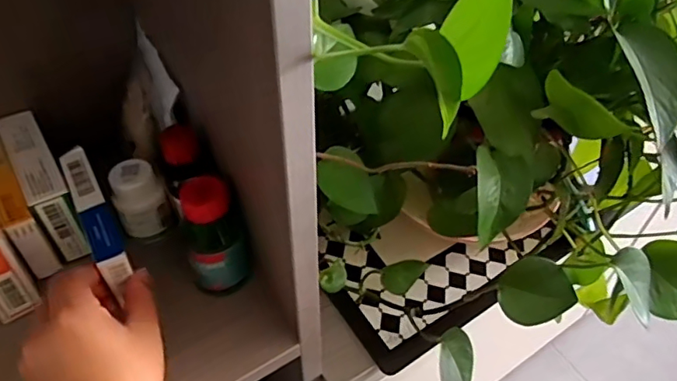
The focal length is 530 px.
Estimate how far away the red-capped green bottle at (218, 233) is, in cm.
38.3
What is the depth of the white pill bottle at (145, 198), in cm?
41.9
